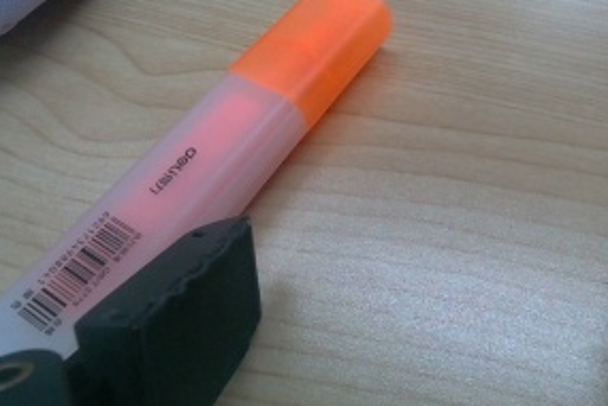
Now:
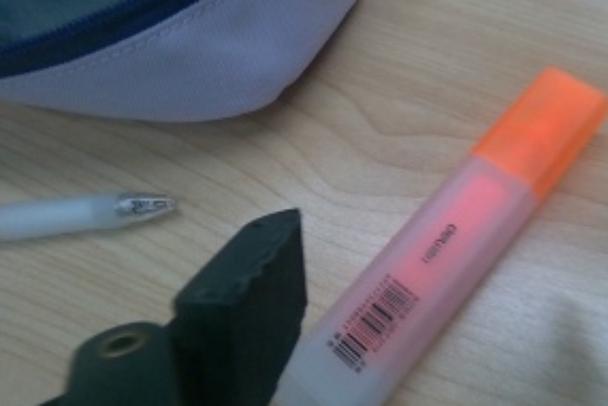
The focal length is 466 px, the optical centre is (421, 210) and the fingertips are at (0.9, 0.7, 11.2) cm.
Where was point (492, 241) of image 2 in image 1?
[245, 163]
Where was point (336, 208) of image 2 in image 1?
[82, 159]
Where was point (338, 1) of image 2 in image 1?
out of view
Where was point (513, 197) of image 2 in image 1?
[268, 112]
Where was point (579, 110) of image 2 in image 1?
[353, 17]
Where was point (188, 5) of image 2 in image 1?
out of view
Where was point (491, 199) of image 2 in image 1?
[243, 117]
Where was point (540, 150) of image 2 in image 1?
[306, 61]
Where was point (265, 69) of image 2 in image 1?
out of view
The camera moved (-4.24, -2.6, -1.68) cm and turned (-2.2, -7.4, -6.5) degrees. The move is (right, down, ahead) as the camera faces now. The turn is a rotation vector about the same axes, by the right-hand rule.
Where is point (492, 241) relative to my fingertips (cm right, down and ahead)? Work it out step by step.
Match in image 1: (245, 163)
Lens distortion: small
Without the rotation = (245, 163) rotated by (2.2, 7.4, 6.5) degrees = (317, 131)
Disparity in x = 317 - 492 = -175 px
Pixels from centre = 317 - 421 = -104 px
Depth = (focal length * move right - pixels from centre * move ahead) / disparity = (466 * (-4.24) - (-104) * (-1.68)) / (-175) = (-1975.84 - 174.72) / (-175) = -2150.56 / (-175) = 12.3 cm
Right of the camera = (x - centre x) * depth / focal length = (492 - 421) * 12.3 / 466 = 1.9 cm
Down from the camera = (y - centre y) * depth / focal length = (241 - 210) * 12.3 / 466 = 0.8 cm
Offset = (right, down, depth) - fingertips = (1.9, 0.8, 12.3) - (0.9, 0.7, 11.2) = (1.0, 0.1, 1.1) cm
Is that point where the fingertips would close? maybe
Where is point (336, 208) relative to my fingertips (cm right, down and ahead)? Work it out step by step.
Match in image 1: (82, 159)
Lens distortion: small
Without the rotation = (82, 159) rotated by (2.2, 7.4, 6.5) degrees = (173, 113)
Disparity in x = 173 - 336 = -163 px
Pixels from centre = 173 - 421 = -248 px
Depth = (focal length * move right - pixels from centre * move ahead) / disparity = (466 * (-4.24) - (-248) * (-1.68)) / (-163) = (-1975.84 - 416.64) / (-163) = -2392.48 / (-163) = 14.7 cm
Right of the camera = (x - centre x) * depth / focal length = (336 - 421) * 14.7 / 466 = -2.7 cm
Down from the camera = (y - centre y) * depth / focal length = (208 - 210) * 14.7 / 466 = -0.1 cm
Offset = (right, down, depth) - fingertips = (-2.7, -0.1, 14.7) - (0.9, 0.7, 11.2) = (-3.6, -0.8, 3.5) cm
Is that point where the fingertips would close? no
